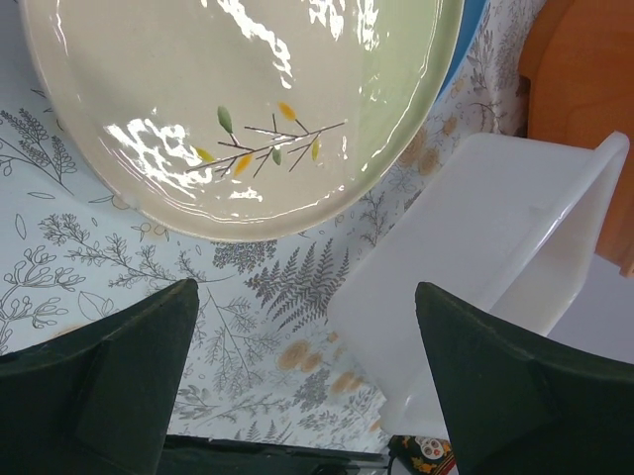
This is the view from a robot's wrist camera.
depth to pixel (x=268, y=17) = 17cm
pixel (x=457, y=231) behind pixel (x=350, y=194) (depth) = 9cm
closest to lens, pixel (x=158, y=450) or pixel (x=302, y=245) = pixel (x=158, y=450)
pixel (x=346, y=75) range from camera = 21cm
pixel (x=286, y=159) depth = 22cm
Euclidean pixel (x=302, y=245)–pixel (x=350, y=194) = 8cm
